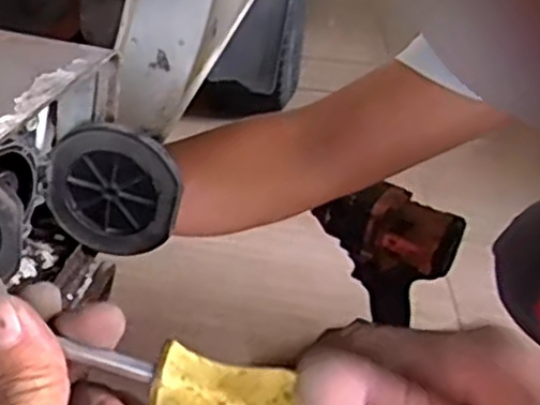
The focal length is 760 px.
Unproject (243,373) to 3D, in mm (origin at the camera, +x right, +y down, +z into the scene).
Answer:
(-9, 53, 238)

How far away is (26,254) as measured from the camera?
0.419 m

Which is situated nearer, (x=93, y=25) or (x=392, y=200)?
(x=93, y=25)

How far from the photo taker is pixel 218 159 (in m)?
0.650

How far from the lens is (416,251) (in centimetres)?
76.3

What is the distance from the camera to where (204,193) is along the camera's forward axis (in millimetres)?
667

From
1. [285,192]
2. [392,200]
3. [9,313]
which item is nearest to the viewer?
[9,313]

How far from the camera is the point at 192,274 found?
3.399 feet

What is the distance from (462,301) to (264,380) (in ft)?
2.777

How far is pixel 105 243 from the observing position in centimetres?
42.5

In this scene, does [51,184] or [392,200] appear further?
[392,200]

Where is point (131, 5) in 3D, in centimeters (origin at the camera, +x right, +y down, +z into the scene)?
(-10.3, -14.8, 55.6)

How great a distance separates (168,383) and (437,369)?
0.077 meters

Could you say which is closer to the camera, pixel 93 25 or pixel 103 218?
pixel 103 218

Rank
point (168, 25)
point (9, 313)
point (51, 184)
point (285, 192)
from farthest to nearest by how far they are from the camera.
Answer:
1. point (285, 192)
2. point (168, 25)
3. point (51, 184)
4. point (9, 313)

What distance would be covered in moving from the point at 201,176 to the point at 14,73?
1.106 feet

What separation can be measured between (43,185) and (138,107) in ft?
0.767

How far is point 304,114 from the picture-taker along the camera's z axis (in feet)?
1.938

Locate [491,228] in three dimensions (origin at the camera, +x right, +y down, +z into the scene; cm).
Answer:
(31.1, 3.7, 118.8)

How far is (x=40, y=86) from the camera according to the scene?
0.320 m

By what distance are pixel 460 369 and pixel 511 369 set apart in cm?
1.3

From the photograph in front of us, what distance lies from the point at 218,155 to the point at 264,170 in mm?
42

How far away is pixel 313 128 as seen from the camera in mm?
595
